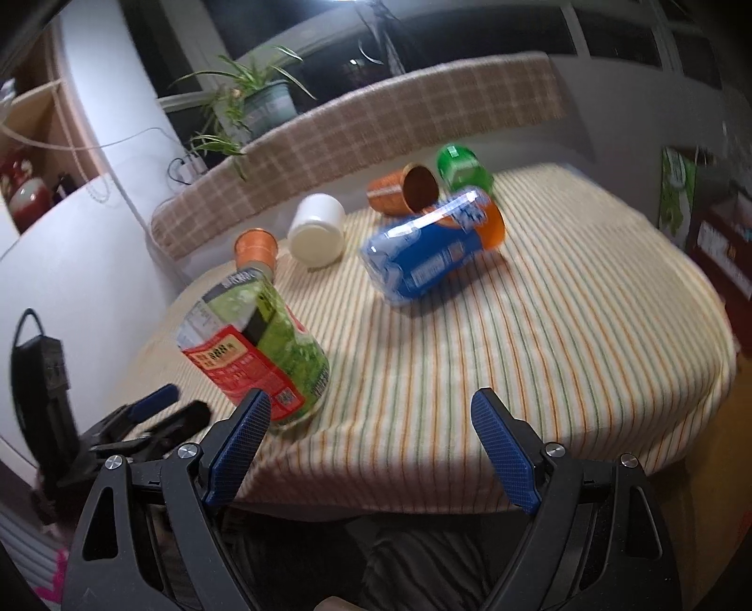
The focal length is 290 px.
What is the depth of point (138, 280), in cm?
52.3
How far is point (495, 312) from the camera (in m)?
0.207
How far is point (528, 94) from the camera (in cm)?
31.9
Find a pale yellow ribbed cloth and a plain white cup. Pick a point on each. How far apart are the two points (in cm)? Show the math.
Pale yellow ribbed cloth: pixel (596, 332), depth ≈ 15.5 cm
Plain white cup: pixel (317, 234), depth ≈ 32.8 cm
Difference in the image plane ≈ 24.3 cm
Depth difference = 32.8 - 15.5 = 17.3 cm
Straight-line distance = √(difference in the image plane² + depth difference²) = √(24.3² + 17.3²) = 29.8 cm
